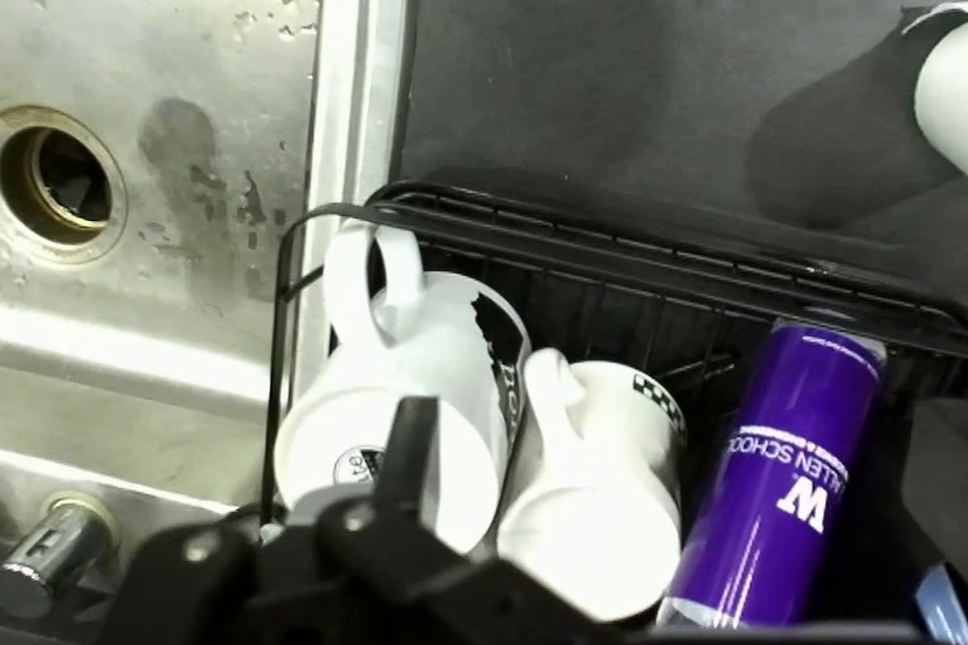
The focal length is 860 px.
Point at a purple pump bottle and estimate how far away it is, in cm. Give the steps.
Location: (780, 465)
Endpoints: (720, 457), (839, 503)
Size in pixels = √((839 - 720)² + (503 - 457)²) = 128 px
Actual size ≈ 4.5 cm
Depth = focal length · actual size / size in pixels = 860 · 4.5 / 128 = 30.2 cm
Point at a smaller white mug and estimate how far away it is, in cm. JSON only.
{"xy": [607, 524], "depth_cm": 32.2}
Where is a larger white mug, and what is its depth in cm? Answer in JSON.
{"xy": [458, 363], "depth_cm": 32.1}
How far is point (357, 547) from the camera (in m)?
0.106
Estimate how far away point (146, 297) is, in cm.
63.2
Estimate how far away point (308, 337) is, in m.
0.465
